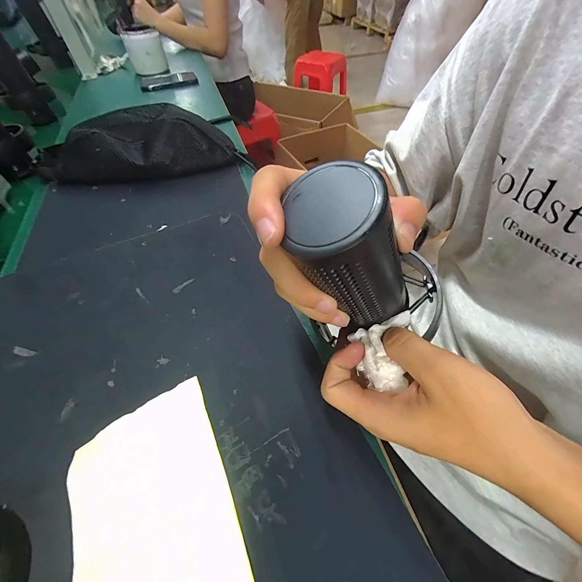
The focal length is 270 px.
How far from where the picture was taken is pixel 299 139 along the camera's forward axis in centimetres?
140.1

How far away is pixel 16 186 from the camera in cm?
49.5

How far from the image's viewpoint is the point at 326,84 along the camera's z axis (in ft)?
6.819

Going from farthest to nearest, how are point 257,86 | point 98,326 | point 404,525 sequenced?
point 257,86 → point 98,326 → point 404,525

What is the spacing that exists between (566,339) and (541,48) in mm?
209

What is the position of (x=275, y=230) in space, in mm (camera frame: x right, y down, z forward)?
(-7, -26, 118)

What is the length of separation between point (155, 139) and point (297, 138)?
1.143m

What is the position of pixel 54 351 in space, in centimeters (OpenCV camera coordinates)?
(-23.1, 5.9, 26.5)

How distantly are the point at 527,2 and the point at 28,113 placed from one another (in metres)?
0.880

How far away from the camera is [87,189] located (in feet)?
1.434

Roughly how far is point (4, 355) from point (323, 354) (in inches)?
11.76

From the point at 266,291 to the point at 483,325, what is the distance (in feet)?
0.741

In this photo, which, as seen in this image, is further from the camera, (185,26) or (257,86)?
(257,86)

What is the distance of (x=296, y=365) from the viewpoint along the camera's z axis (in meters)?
0.247

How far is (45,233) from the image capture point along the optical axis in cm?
36.0

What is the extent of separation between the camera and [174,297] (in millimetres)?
294

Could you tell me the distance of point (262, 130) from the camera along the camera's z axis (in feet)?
4.391

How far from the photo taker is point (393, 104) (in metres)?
2.358

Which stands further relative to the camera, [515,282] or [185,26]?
[185,26]

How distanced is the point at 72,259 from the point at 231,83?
1.131 metres

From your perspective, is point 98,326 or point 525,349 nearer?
point 525,349

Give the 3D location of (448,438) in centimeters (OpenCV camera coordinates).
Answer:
(8.1, 7.6, 14.0)

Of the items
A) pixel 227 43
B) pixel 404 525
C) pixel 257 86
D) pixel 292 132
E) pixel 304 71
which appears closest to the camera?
pixel 404 525
